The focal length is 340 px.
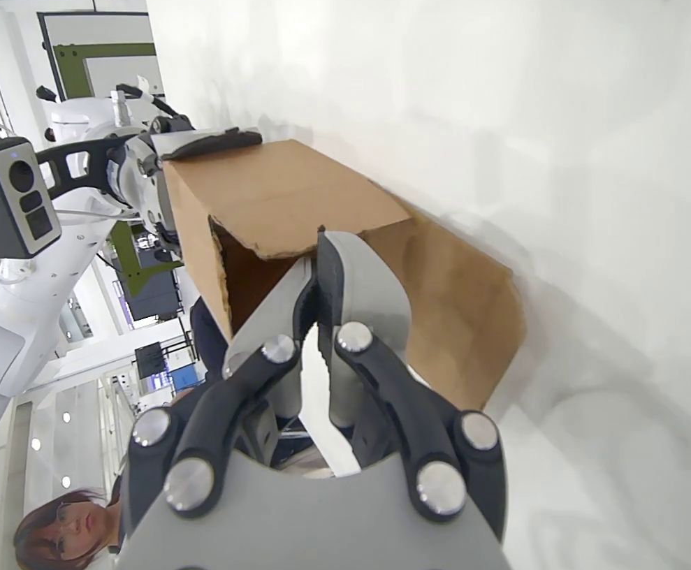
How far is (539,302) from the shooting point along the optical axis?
11.0 centimetres

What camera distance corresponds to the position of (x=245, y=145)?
0.176 m

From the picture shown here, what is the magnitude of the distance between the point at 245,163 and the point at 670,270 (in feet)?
0.537

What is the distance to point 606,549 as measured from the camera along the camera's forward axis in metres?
0.119

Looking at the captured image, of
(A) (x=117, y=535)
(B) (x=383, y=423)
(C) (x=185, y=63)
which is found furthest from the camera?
(A) (x=117, y=535)

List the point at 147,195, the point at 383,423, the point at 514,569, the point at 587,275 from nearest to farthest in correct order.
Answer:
the point at 383,423 → the point at 587,275 → the point at 514,569 → the point at 147,195

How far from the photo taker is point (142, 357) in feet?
16.593

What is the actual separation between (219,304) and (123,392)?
646.4 cm

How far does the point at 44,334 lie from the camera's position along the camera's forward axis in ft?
1.254

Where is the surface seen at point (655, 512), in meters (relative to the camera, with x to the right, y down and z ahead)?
(0.095, 0.070, 0.099)

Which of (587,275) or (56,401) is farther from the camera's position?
(56,401)

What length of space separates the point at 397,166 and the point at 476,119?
0.143 feet

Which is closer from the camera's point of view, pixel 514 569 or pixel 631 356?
pixel 631 356

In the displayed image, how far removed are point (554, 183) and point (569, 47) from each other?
35 mm

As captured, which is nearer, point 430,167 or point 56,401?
point 430,167

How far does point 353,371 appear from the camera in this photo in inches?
3.13

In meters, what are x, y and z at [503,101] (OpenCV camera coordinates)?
(0.048, -0.056, 0.095)

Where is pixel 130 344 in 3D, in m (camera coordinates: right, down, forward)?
(-3.541, 0.968, 5.287)

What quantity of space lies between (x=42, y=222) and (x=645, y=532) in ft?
1.028

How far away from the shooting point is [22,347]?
37.0 cm

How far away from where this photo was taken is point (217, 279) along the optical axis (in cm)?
14.5

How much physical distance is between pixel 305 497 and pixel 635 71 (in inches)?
4.38

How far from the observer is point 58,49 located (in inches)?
22.98
